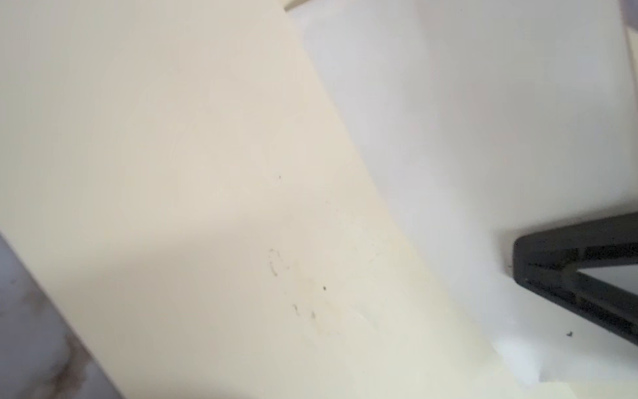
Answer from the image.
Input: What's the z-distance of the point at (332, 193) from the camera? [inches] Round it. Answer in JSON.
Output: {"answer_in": 5}
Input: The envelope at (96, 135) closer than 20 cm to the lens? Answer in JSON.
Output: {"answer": true}
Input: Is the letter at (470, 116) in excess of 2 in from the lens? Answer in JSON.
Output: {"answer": true}
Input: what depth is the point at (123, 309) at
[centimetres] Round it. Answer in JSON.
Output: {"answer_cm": 9}
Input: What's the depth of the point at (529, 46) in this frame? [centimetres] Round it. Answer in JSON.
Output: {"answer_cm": 11}
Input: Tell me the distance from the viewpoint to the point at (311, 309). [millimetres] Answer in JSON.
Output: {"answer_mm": 112}
